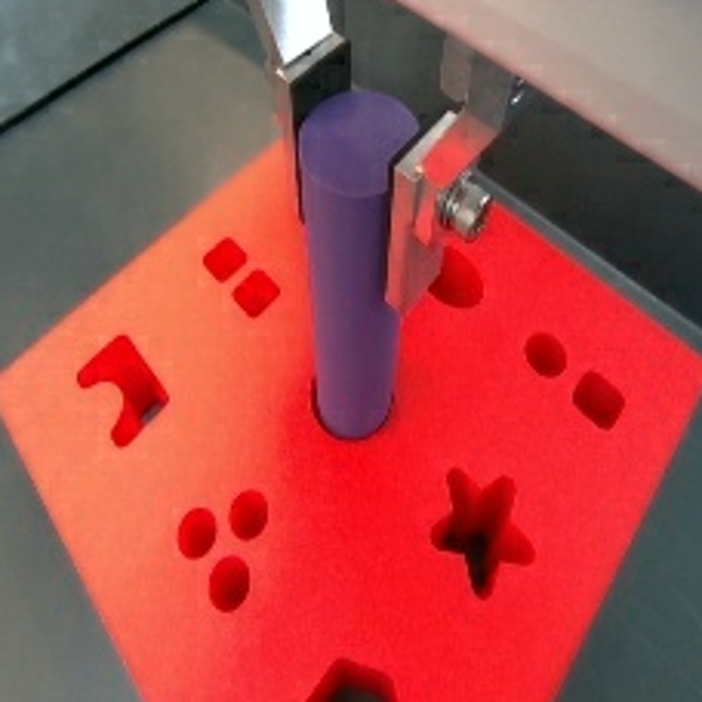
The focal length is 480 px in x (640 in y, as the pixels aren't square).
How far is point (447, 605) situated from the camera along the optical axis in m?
0.170

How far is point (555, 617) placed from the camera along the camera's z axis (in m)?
0.169

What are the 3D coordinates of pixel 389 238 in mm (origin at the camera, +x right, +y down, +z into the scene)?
(10, -23, 129)

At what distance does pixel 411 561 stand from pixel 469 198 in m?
0.108

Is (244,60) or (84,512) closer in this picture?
(84,512)

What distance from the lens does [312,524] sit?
182 millimetres

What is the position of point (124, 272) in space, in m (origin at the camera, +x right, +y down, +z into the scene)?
(-0.114, -0.030, 0.237)

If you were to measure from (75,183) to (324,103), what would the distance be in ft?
0.940

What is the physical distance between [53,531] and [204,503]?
10.3cm

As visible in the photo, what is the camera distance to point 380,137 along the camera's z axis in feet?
0.408

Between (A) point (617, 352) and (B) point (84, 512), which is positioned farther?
(A) point (617, 352)

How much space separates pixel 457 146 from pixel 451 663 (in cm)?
12.5

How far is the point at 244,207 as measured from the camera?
257 mm

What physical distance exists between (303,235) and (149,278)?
0.259 ft

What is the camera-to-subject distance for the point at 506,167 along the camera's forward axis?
0.324 m

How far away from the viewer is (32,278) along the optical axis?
30.0cm

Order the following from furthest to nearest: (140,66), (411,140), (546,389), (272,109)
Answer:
(140,66), (272,109), (546,389), (411,140)

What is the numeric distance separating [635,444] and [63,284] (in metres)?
0.321

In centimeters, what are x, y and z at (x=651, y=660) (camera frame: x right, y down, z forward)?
(12.8, 9.9, 20.9)

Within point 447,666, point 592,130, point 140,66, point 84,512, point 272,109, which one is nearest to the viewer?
point 447,666

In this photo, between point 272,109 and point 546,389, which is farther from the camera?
point 272,109

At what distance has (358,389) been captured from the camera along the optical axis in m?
0.171

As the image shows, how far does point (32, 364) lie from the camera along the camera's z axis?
0.214 m
